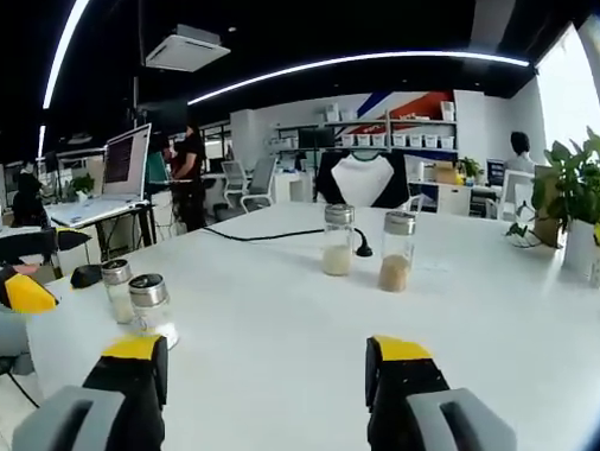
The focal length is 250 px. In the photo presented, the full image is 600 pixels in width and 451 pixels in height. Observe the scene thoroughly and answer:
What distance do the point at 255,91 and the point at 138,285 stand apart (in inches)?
245.70

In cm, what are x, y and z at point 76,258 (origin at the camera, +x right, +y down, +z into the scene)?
(-168.7, 25.4, 132.6)

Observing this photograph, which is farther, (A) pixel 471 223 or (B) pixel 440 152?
(B) pixel 440 152

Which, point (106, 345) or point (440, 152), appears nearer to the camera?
point (106, 345)

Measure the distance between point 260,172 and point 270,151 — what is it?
3.67m

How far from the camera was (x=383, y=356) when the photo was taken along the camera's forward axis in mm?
84

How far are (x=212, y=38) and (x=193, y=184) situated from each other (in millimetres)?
1968

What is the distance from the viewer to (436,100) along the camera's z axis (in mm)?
4031

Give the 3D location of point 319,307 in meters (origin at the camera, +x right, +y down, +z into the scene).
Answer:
(0.030, 0.118, 0.347)

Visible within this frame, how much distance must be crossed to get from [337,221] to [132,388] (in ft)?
1.28

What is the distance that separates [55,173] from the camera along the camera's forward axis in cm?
248.6

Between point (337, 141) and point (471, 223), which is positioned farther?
point (337, 141)

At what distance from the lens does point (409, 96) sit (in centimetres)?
433.1

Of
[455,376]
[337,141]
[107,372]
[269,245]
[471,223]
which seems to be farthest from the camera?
[337,141]

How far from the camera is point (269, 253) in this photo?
568mm

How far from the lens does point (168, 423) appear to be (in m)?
0.14

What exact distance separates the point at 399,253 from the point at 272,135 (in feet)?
19.59

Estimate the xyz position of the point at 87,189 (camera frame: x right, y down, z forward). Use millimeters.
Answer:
(-2487, -445, 2137)

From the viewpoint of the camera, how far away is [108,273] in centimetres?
25.2

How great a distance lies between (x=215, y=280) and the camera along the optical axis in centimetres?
42.7

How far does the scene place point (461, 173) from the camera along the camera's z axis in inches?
95.35

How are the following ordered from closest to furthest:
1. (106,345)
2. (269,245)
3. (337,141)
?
(106,345)
(269,245)
(337,141)

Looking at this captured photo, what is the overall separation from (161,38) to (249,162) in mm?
3862
